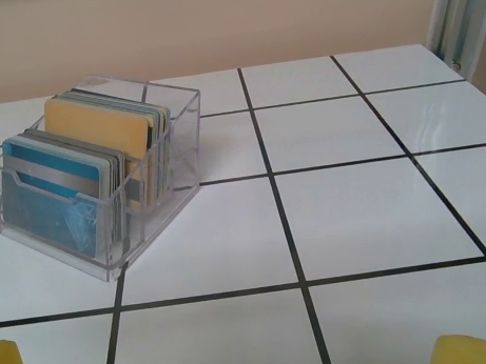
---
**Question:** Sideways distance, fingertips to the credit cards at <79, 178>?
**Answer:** Around 8.0 cm to the left.

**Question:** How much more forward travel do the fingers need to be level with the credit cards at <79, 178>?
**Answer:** Still 14.9 cm.

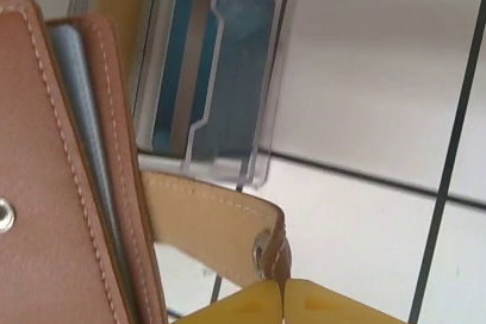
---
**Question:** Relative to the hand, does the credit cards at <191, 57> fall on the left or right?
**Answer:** Hmm, left.

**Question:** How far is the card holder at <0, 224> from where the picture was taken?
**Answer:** About 12.1 cm from the camera.

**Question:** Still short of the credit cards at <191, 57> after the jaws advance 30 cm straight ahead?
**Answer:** no

